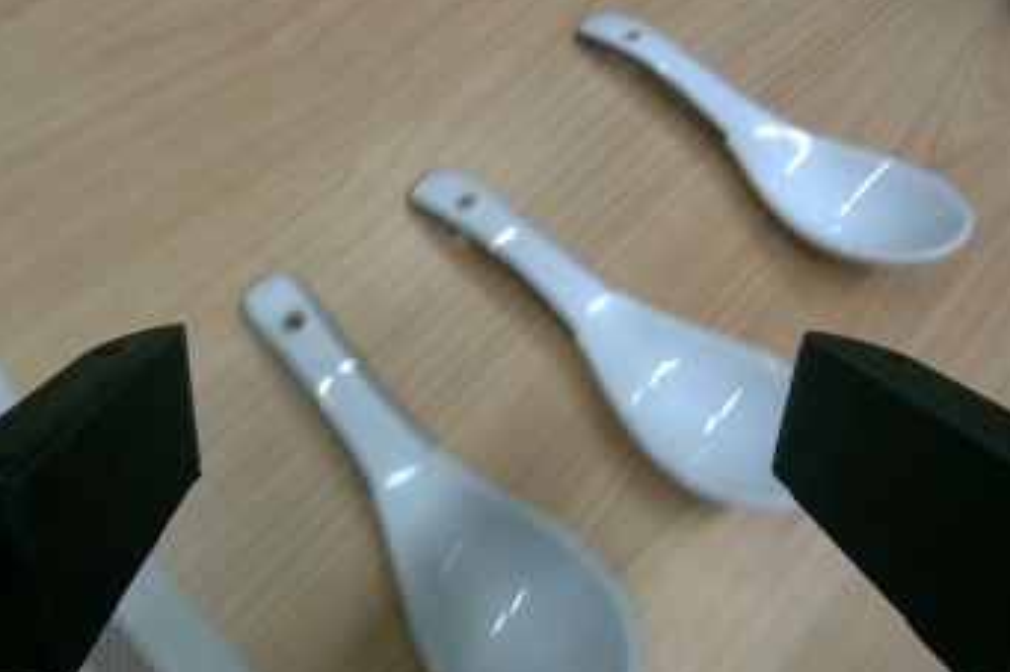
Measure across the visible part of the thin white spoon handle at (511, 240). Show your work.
True span ~ 1.4 cm
Opposite edges: (497, 260), (526, 222)
Span in the image = sqrt((526 - 497)**2 + (260 - 222)**2) = 48 px
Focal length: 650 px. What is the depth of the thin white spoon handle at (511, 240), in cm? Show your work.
Distance = focal length * true span / span in the image = 650 * 1.4 / 48 = 19.0 cm
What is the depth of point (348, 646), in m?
0.15
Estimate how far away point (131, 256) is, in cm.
19.0
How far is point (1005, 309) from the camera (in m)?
0.19
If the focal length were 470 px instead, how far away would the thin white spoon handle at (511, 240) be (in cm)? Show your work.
Distance = focal length * true span / span in the image = 470 * 1.4 / 48 = 13.7 cm
